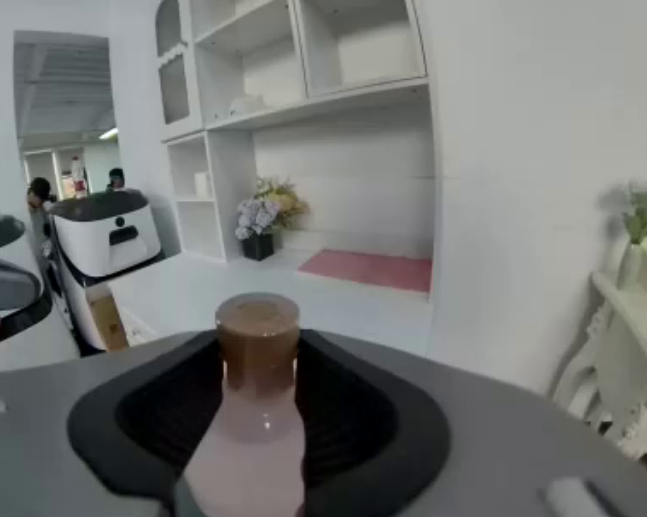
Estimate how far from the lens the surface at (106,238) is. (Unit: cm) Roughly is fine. approx. 100 cm
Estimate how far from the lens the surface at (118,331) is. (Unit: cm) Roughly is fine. approx. 89 cm
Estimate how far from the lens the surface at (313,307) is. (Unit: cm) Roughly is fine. approx. 66 cm
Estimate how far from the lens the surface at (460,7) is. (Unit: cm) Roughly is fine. approx. 38 cm
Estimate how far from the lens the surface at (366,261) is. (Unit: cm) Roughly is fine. approx. 88 cm
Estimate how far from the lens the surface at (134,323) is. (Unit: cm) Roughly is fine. approx. 64 cm
